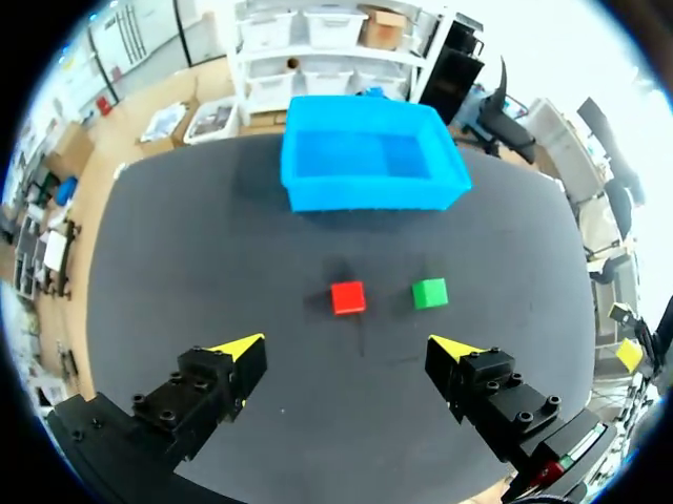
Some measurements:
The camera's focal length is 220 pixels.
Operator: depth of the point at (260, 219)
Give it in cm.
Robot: 26.6 centimetres
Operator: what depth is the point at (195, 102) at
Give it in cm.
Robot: 97.1 centimetres
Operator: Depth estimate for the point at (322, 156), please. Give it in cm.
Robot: 30.5 centimetres
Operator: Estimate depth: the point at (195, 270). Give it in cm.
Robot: 23.4 centimetres
